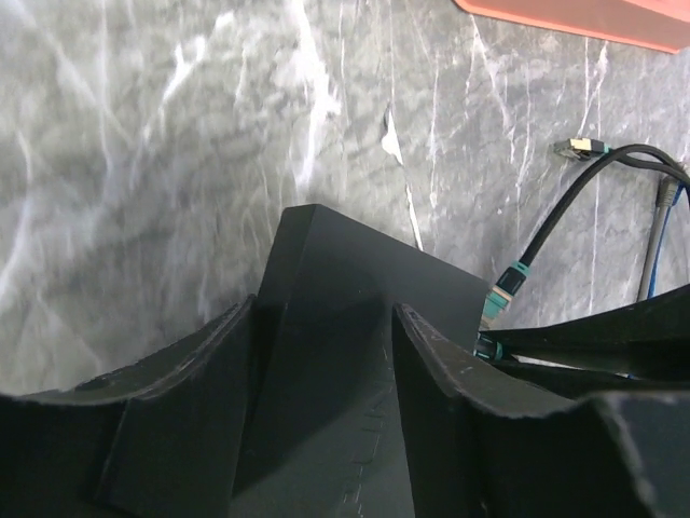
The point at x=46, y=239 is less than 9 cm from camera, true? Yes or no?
no
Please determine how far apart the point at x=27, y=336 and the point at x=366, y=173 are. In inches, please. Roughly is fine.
5 in
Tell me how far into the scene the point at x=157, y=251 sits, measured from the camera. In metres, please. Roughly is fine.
0.14 m
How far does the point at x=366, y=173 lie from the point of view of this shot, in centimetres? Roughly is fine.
19 cm
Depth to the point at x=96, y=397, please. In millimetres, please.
64 mm
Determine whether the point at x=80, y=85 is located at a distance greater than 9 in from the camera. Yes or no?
no
